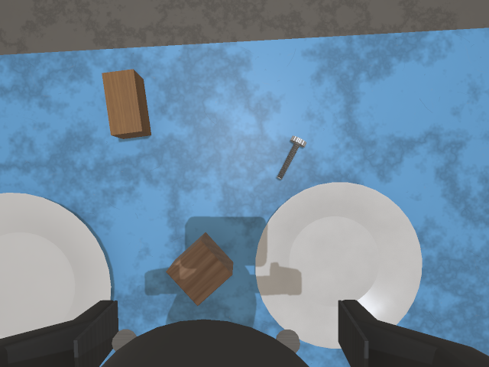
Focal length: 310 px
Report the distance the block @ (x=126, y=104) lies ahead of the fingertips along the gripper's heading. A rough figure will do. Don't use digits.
Twenty-three centimetres.
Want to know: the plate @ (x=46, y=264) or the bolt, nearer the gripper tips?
The bolt.
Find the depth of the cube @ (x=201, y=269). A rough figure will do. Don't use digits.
Thirty-three centimetres.
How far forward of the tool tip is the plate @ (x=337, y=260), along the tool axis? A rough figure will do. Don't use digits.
Twenty-six centimetres.
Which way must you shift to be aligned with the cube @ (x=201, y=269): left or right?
Left.
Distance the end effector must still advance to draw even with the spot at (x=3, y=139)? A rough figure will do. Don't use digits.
Twenty-six centimetres.
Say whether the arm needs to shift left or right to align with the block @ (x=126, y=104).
Left.
